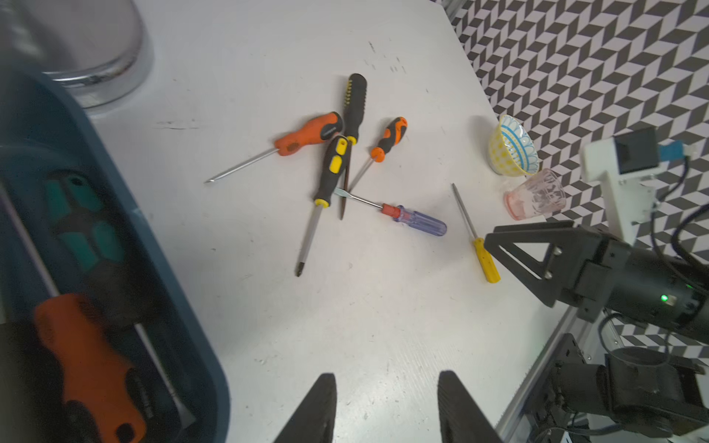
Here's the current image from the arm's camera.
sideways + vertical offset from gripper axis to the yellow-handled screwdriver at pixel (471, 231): right by 15.9 centimeters; down by 8.8 centimeters
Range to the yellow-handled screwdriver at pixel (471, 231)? 40.3 centimeters
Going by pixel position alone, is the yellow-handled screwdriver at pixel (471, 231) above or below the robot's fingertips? above
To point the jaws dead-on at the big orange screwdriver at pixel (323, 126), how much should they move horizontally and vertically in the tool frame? left by 5.6 centimeters; up by 6.5 centimeters
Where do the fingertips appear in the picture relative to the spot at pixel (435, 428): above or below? above
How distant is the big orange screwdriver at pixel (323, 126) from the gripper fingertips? 25.3 centimeters
